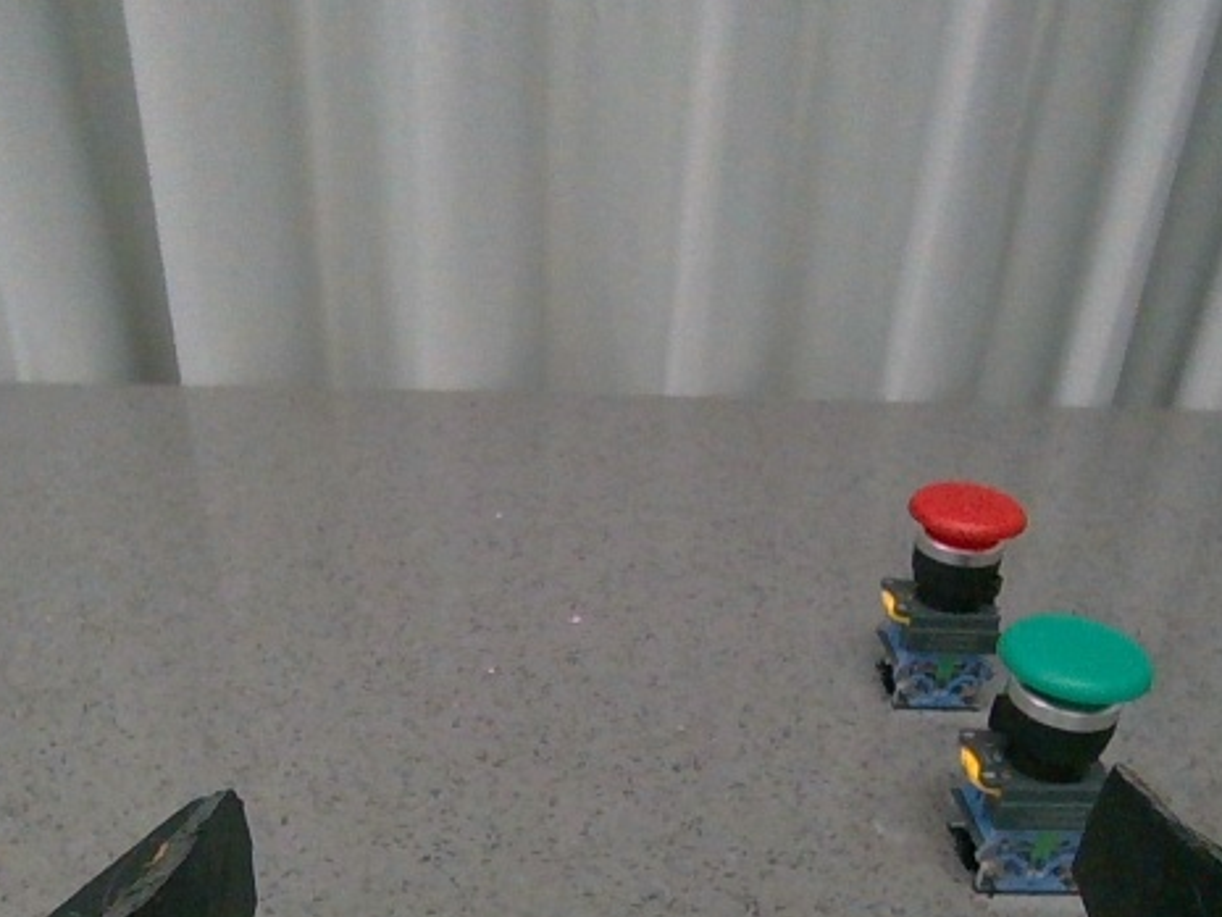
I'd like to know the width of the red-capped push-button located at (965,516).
Around 3.7 cm across.

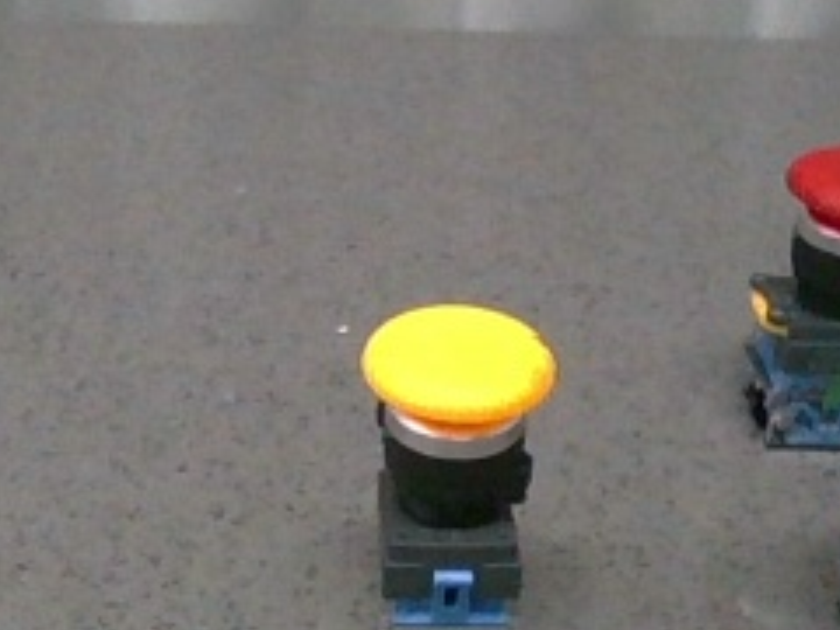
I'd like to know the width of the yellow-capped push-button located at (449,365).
Around 3.7 cm across.

